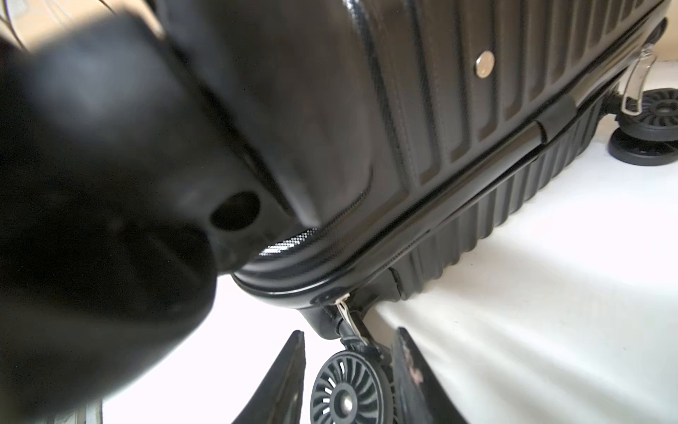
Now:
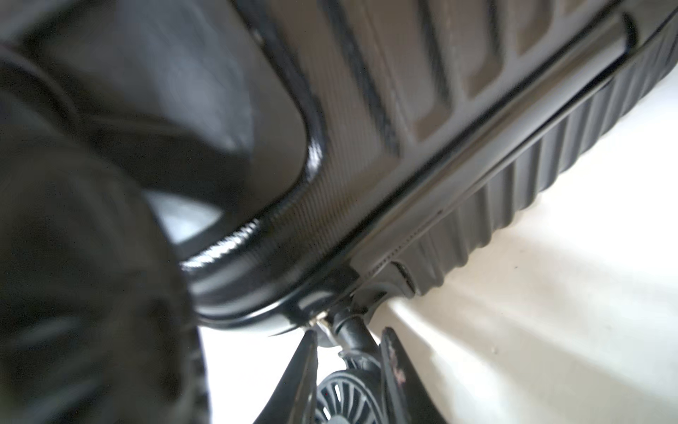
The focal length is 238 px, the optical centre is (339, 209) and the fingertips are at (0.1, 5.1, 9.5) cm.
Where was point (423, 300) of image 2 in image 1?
[405, 304]
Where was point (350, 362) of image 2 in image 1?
[350, 347]
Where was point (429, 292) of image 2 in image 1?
[411, 298]
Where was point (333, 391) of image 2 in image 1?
[339, 366]
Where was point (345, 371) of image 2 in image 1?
[348, 350]
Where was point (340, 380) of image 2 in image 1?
[344, 357]
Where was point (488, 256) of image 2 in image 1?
[456, 271]
